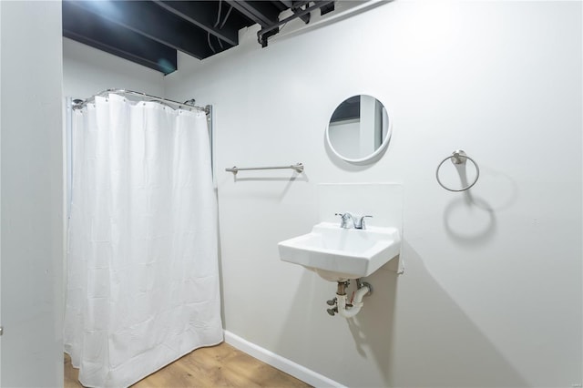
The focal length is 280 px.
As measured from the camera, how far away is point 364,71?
1.54m

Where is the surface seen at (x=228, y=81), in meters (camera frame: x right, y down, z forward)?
(-0.48, -0.85, 2.12)

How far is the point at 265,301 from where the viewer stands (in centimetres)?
198

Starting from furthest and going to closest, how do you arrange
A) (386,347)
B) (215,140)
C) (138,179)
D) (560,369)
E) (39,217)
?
(215,140), (138,179), (386,347), (560,369), (39,217)

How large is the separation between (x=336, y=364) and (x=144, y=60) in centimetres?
267

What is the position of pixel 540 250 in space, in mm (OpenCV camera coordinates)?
(1012, 228, 1148)

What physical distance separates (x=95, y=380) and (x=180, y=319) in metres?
0.55

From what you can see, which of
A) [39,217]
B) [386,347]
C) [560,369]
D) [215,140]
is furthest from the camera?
[215,140]

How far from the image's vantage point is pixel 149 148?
186 cm

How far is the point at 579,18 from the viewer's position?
1.06 m

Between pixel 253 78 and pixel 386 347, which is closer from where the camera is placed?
pixel 386 347

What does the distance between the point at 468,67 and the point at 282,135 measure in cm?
105

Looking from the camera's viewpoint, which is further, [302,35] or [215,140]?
[215,140]

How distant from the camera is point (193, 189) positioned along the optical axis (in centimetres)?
210

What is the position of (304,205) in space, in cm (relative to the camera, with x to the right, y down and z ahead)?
(8, 7, 177)

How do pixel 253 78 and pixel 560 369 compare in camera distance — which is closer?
pixel 560 369

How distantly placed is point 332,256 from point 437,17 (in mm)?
1218

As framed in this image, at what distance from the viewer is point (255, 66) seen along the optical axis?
197 centimetres

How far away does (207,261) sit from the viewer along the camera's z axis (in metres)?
2.11

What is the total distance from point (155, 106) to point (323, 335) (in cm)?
183

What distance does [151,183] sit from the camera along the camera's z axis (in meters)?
1.86

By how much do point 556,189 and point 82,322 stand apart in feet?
8.24

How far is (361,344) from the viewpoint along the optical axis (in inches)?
62.1
